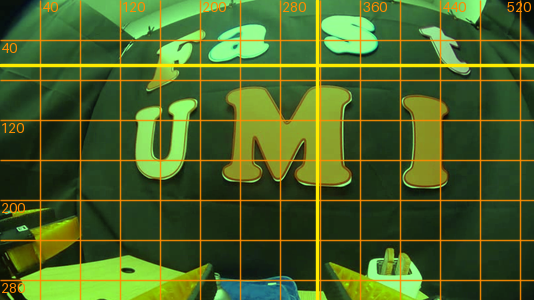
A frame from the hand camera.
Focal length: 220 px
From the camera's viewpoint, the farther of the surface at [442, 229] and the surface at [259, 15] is the surface at [259, 15].
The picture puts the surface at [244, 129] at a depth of 61 cm.
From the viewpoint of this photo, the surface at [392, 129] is 51 cm away.
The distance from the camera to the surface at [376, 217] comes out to 48 cm.
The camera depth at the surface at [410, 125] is 50 cm.
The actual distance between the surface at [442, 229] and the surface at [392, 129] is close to 36 cm.
